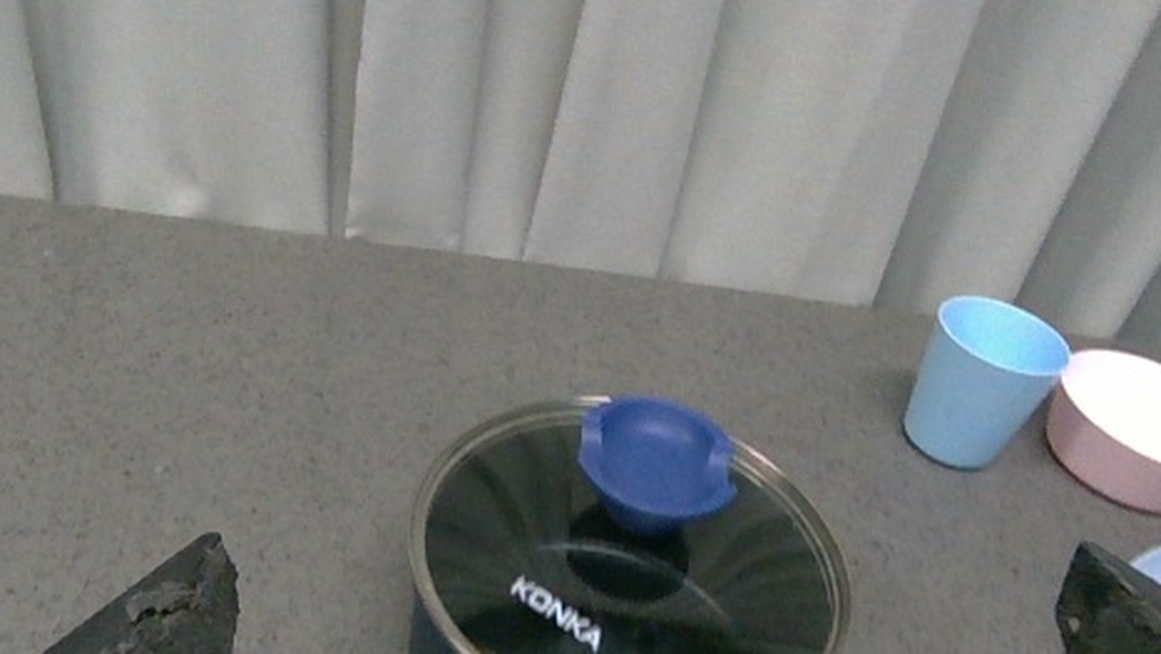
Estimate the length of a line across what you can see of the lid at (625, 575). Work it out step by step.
Physical span: about 16.1 cm
Edges: (417, 509), (836, 643)
Span in pixels = sqrt((836 - 417)^2 + (643 - 509)^2) = 440 px
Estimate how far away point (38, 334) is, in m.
0.552
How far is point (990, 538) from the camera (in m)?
0.553
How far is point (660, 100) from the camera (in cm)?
62.5
